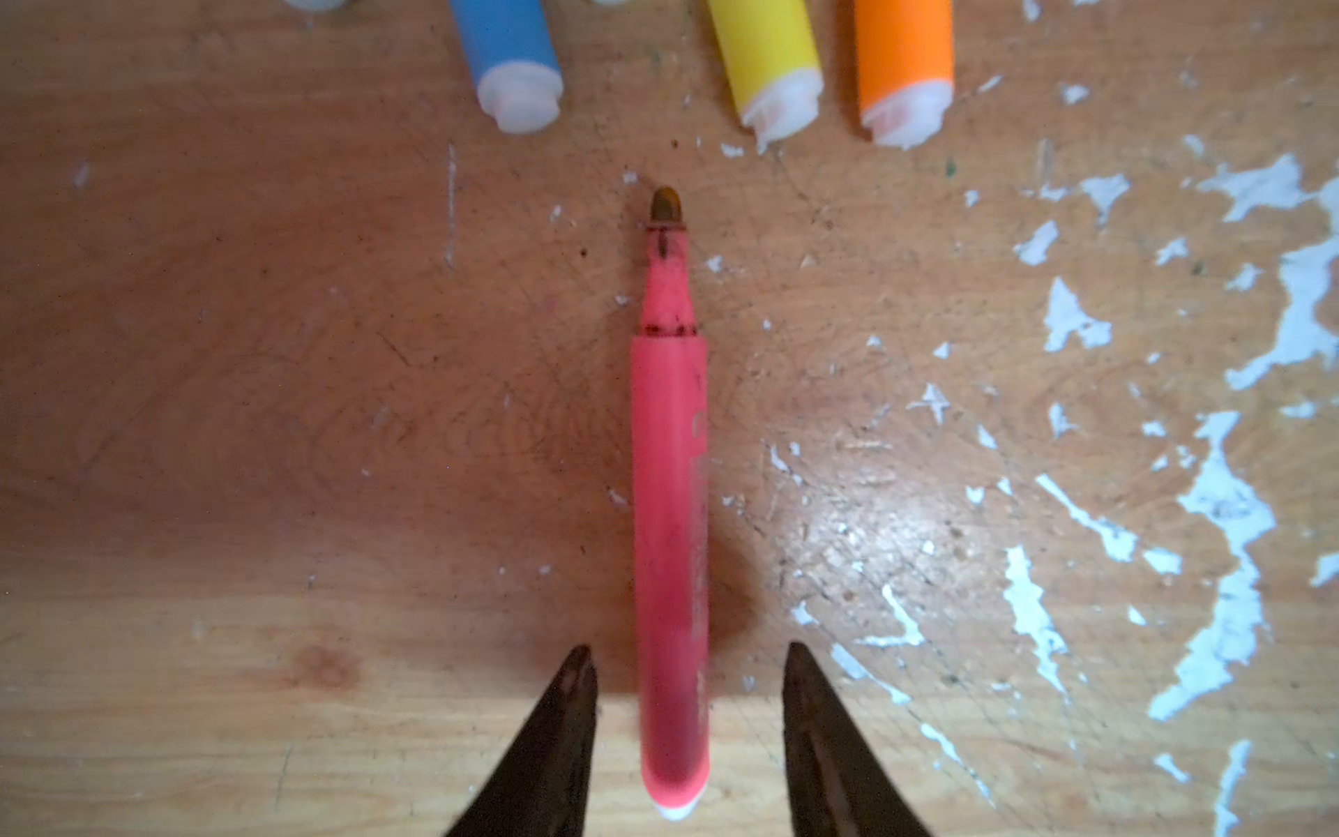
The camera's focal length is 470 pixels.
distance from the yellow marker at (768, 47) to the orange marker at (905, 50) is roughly 0.024 m
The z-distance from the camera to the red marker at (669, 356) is 0.087 m.
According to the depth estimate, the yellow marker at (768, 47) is 0.080 m from the camera.
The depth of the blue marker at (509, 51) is 0.079 m.
